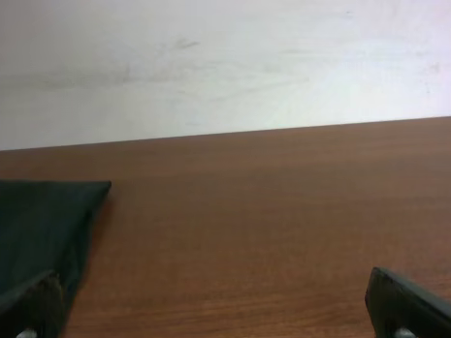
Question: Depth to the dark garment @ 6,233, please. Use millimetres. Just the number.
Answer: 361

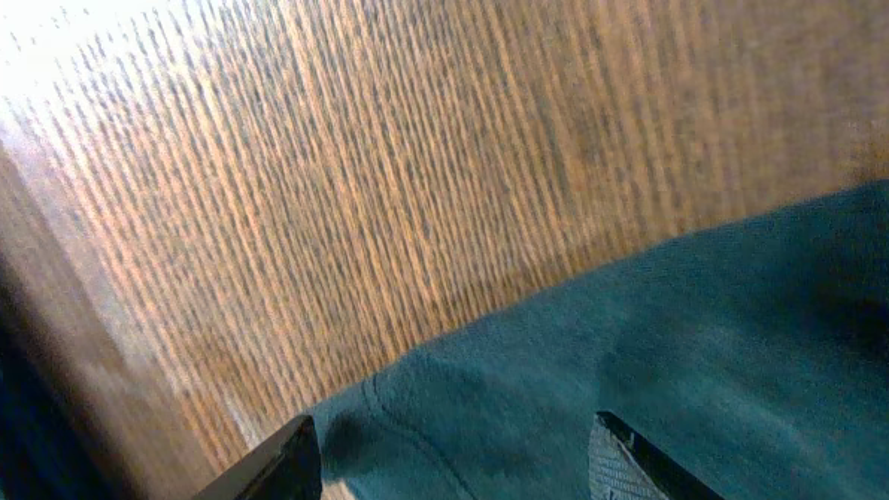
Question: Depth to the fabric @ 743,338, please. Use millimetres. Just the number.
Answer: 94

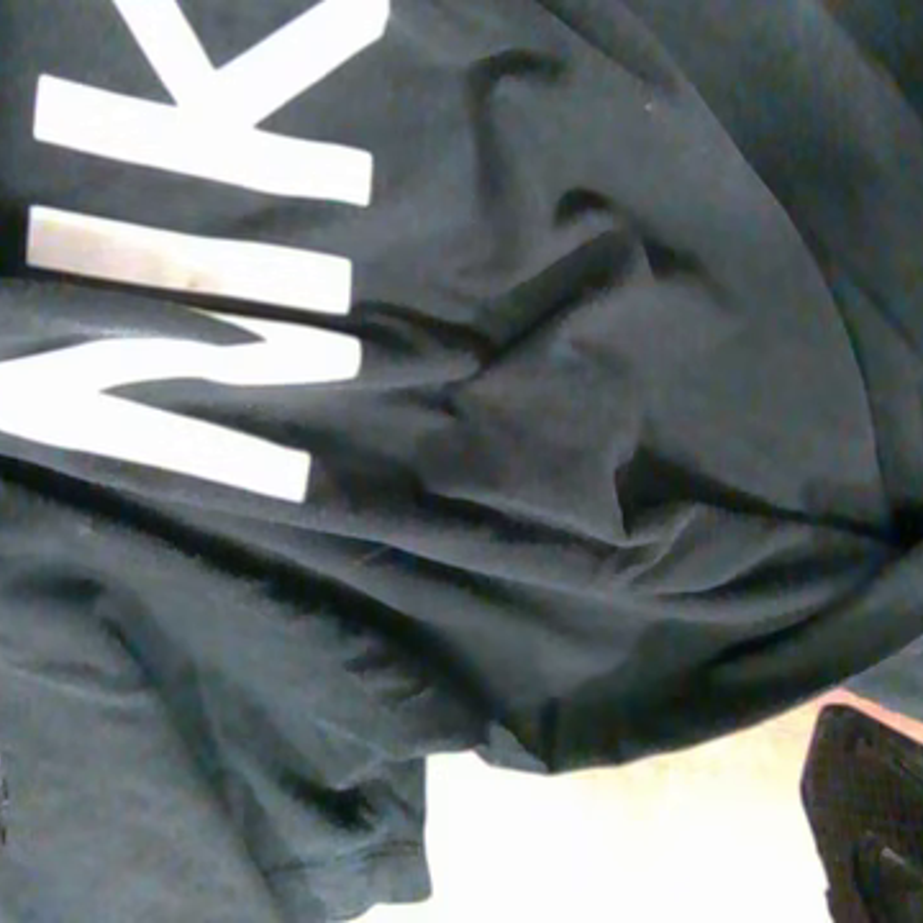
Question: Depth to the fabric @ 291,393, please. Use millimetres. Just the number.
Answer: 234

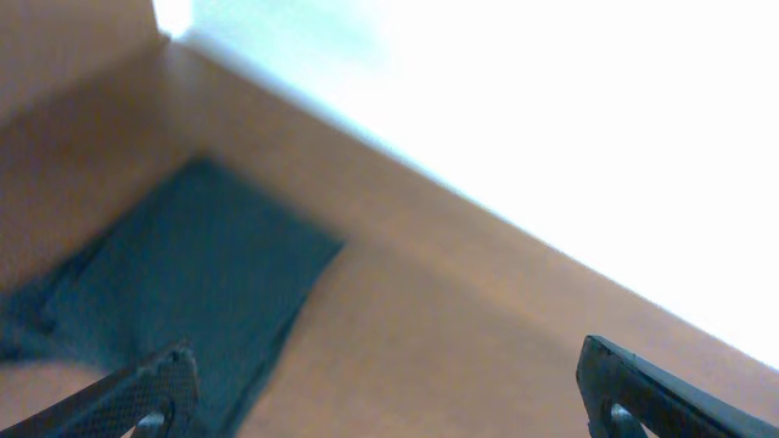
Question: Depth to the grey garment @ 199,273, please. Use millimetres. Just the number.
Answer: 407

